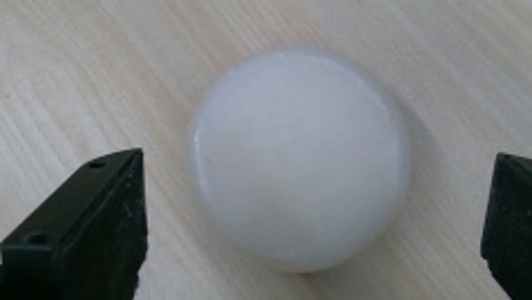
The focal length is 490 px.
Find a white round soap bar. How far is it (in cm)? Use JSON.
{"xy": [298, 160], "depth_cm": 13.3}
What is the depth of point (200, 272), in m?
0.166
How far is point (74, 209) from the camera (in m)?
0.073
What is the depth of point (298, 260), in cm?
13.3
